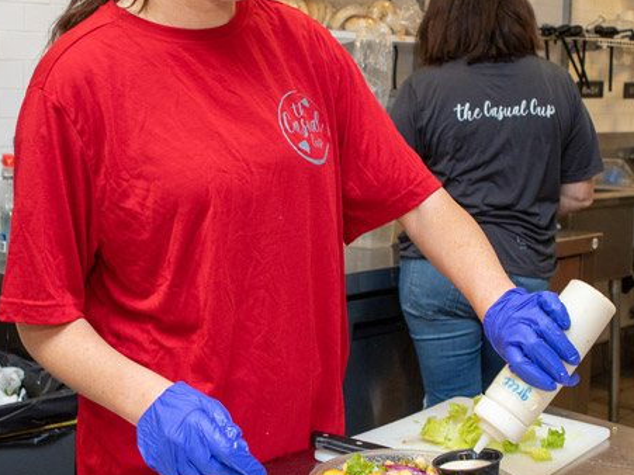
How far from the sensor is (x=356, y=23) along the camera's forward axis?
3952 mm

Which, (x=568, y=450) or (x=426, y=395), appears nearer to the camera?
(x=568, y=450)

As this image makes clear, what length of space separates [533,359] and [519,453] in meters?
0.36

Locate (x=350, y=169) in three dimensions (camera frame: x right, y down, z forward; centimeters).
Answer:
(5, -11, 163)

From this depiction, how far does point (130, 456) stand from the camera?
146cm

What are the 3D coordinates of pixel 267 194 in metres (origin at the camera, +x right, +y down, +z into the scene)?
(-0.07, -0.06, 1.38)

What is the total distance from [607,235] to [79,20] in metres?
3.64

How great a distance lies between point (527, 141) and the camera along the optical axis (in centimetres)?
304

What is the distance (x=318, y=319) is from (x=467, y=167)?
1671 mm

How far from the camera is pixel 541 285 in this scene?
3.16 m

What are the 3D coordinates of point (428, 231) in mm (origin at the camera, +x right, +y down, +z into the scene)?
(171, -11, 1628)

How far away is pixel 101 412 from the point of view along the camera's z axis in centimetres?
147

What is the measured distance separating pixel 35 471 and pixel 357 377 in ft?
3.71

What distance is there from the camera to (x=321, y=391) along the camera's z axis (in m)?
1.55

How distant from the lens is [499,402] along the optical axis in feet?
4.42

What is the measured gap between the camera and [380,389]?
344cm

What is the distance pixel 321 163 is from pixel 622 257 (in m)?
3.62

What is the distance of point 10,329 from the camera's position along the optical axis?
9.75ft

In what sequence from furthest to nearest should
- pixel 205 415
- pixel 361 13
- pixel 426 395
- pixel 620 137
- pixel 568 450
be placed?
1. pixel 620 137
2. pixel 361 13
3. pixel 426 395
4. pixel 568 450
5. pixel 205 415

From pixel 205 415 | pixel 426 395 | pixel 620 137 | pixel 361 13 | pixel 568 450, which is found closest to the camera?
pixel 205 415

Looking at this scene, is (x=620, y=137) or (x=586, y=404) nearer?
(x=586, y=404)

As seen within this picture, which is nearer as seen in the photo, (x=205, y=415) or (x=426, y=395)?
(x=205, y=415)

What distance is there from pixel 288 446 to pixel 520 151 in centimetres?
174
